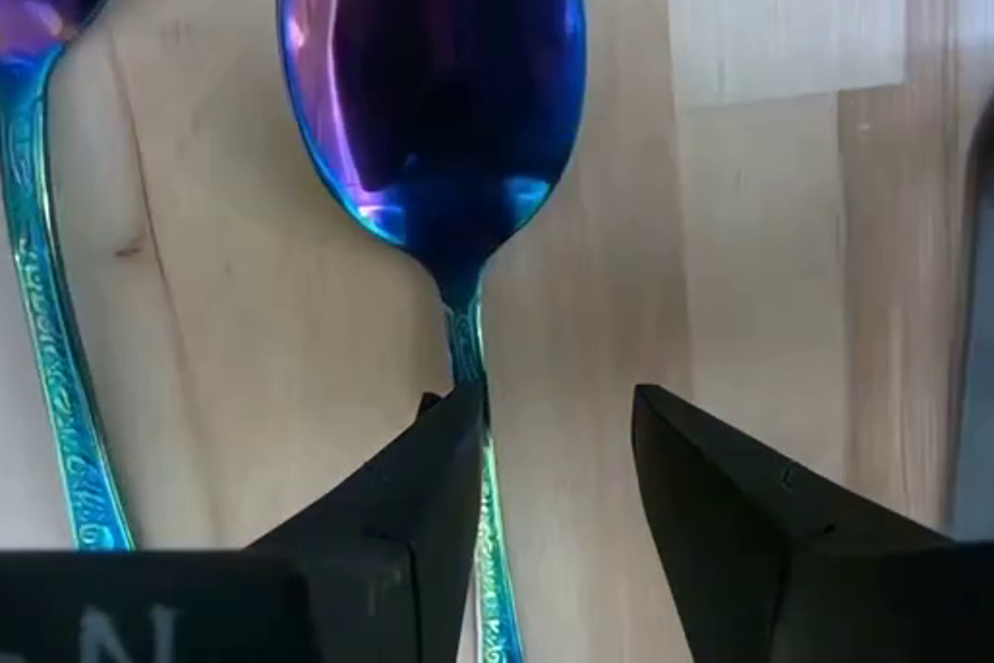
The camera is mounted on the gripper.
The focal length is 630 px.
If the image were flipped top to bottom before planning, on which side, left or right, would the iridescent blue-purple spoon located at 18,12 appear?
1) right
2) left
2
Assuming grippers parked at each side edge of the image and the closer one picks things up, will the left gripper pick up the thin teal handle located at 18,76?
1) yes
2) no
1
